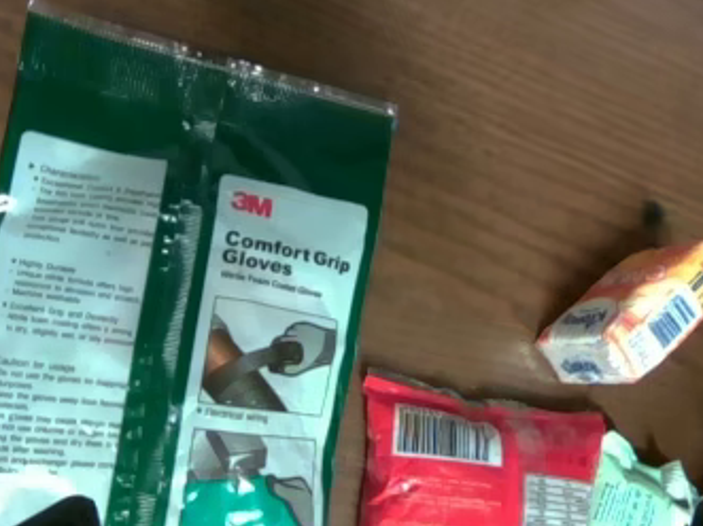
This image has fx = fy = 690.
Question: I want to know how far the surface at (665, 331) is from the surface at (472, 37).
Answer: roughly 6.3 inches

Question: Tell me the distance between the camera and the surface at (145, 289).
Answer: Approximately 9.7 inches.

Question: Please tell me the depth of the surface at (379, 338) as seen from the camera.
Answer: It's 11.3 inches away.

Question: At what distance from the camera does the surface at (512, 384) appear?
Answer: The surface at (512, 384) sits about 12.0 inches away.

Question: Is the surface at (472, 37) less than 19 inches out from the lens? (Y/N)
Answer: Y

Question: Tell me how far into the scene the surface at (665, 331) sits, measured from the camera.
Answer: Maybe 10.7 inches.

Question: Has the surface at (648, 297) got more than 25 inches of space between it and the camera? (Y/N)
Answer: N

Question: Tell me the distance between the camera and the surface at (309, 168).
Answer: Around 10.7 inches.

